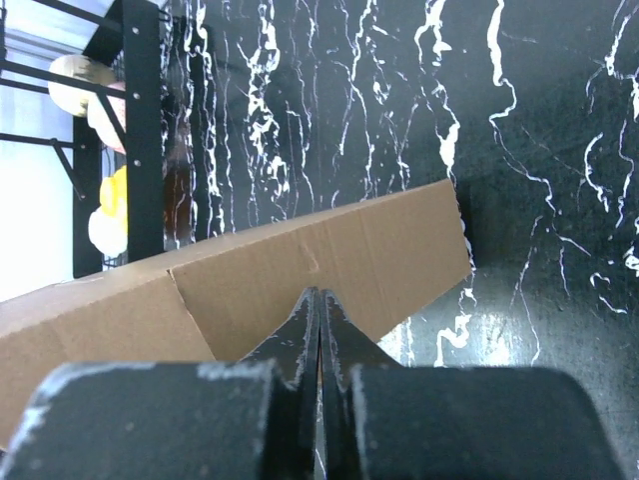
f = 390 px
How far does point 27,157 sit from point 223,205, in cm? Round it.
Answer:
I get 47 cm.
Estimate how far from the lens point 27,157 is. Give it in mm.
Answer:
It's 689 mm away.
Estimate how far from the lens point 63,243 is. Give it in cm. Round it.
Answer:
That's 72 cm.
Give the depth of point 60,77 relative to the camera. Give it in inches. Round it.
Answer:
That's 19 in.
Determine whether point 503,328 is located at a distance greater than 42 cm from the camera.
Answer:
no
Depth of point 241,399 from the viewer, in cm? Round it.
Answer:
Its depth is about 4 cm.
